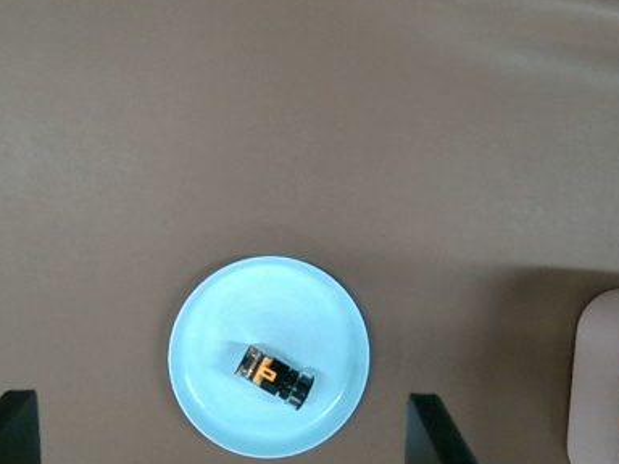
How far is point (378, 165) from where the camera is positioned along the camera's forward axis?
2.004ft

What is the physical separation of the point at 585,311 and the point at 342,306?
235 millimetres

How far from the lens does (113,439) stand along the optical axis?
585 mm

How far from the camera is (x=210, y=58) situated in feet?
1.92

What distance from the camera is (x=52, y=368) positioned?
57.5 cm

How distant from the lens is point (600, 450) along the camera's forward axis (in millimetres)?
563

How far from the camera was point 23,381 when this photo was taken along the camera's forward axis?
1.876ft

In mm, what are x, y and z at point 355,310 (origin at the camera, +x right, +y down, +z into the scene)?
(42, 72, 593)

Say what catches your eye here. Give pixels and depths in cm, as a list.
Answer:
- blue plate (224,323): 59.1 cm

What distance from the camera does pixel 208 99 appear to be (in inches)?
23.09

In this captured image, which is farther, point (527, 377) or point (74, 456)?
point (527, 377)

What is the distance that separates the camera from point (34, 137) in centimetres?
56.6

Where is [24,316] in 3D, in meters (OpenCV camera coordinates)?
(-0.266, 0.079, 0.570)

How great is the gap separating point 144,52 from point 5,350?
12.17 inches

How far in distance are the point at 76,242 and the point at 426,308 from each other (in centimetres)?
34.0

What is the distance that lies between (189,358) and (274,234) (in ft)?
0.46

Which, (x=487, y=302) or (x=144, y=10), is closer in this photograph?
(x=144, y=10)
